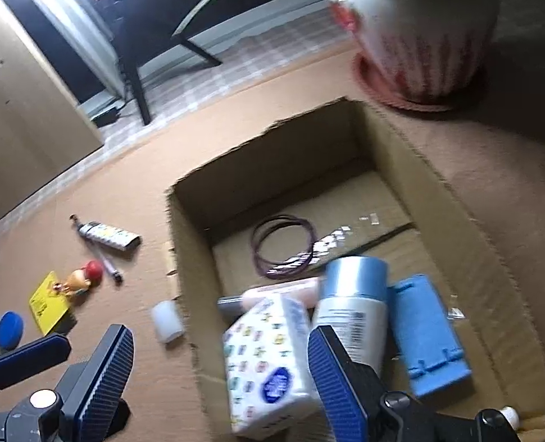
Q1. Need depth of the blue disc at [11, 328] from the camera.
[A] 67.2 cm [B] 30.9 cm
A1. [B]

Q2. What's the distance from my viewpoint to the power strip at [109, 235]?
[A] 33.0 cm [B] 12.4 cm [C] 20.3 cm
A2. [A]

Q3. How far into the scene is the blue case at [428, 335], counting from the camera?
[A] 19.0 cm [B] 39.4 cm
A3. [A]

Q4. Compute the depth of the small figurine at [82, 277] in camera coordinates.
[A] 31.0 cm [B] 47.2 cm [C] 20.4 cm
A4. [A]

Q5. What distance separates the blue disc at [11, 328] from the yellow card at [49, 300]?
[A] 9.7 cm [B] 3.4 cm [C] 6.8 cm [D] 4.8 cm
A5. [C]

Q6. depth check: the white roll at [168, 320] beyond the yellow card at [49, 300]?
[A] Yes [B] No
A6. [B]

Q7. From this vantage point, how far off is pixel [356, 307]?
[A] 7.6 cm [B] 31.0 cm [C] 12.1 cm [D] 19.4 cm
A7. [D]

